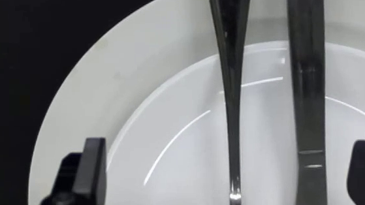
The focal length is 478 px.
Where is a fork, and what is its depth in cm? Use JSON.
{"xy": [234, 126], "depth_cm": 23.8}
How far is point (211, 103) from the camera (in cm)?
24.4
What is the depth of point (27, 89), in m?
0.273
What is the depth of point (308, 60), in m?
0.215
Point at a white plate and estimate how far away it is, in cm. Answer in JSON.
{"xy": [132, 54], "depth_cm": 23.8}
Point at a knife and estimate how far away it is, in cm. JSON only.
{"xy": [307, 81], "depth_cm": 21.8}
